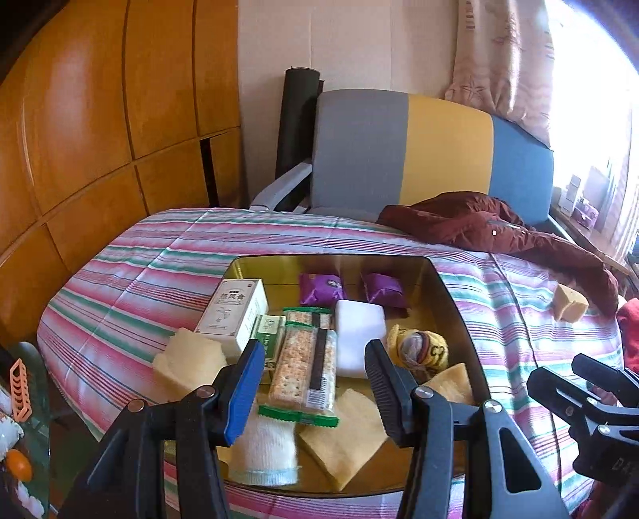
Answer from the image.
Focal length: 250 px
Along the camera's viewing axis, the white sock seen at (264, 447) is 5.6 in out.
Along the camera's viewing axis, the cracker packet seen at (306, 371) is 7.4 in out.
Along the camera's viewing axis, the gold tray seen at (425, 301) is 12.3 in out.
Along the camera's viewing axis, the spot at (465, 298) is 12.5 in out.
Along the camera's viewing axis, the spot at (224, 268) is 15.2 in out.
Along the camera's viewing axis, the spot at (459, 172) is 30.4 in out.
